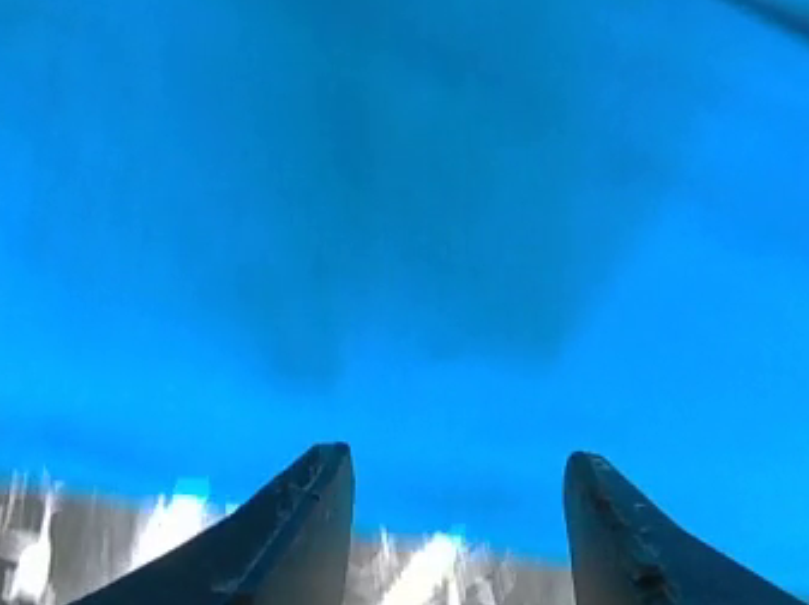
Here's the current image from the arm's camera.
<question>From the fingertips, how far forward (along the gripper axis) is the blue fabric seen at (169,123)?</question>
<answer>Approximately 2.5 cm</answer>
<question>How much lateral travel brings the tool tip in line with the blue fabric seen at (169,123)?</question>
<answer>4.0 cm to the left</answer>
